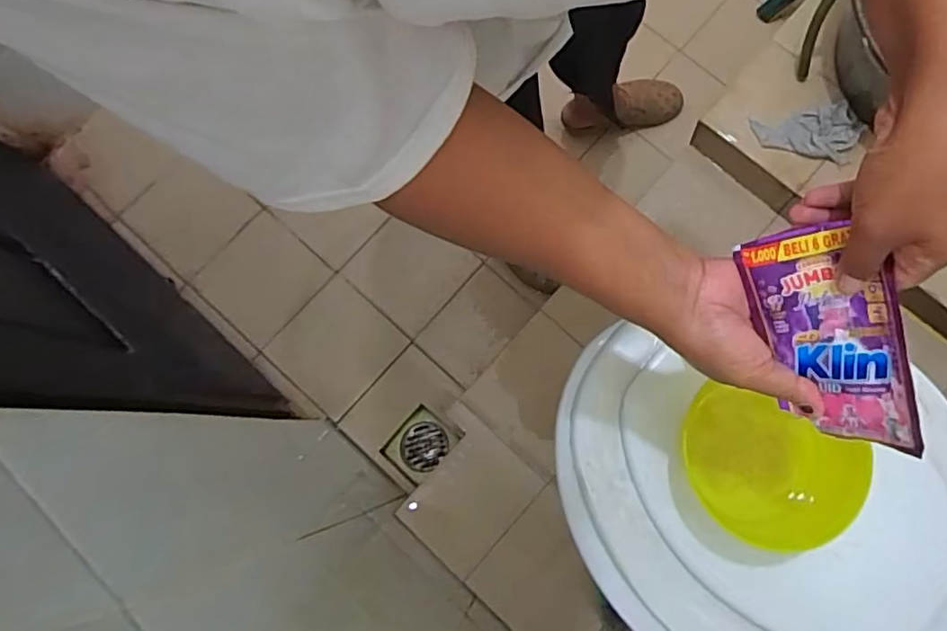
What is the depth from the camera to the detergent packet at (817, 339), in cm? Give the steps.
Edge pixels: (839, 220), (915, 457)
True size across the line of sight ≈ 15.1 cm
Size in the image = √((915 − 839)² + (457 − 220)²) = 249 px
Focal length ≈ 630 px
Distance from the camera = focal length × true size / size in the image = 630 × 15.1 / 249 = 38.2 cm
